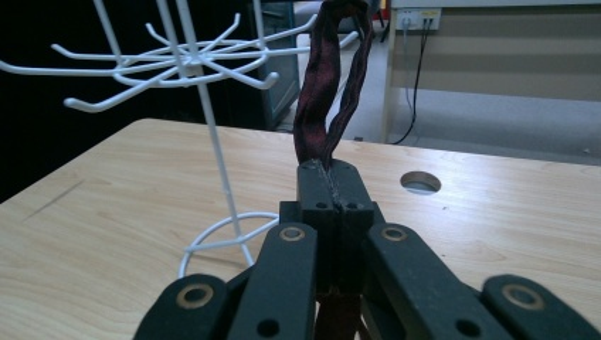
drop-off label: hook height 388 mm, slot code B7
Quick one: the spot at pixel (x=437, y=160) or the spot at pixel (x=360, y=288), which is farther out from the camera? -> The spot at pixel (x=437, y=160).
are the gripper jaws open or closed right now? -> The gripper is closed, with its jaws pinched together.
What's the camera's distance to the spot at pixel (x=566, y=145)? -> 63 inches.
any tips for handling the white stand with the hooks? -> Keep clear of the protruding hooks so you don't snag them and tip the stand over.
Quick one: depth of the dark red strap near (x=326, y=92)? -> 4 inches.
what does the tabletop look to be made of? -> It looks like light wood or a wood-effect laminate.
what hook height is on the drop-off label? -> 388 mm
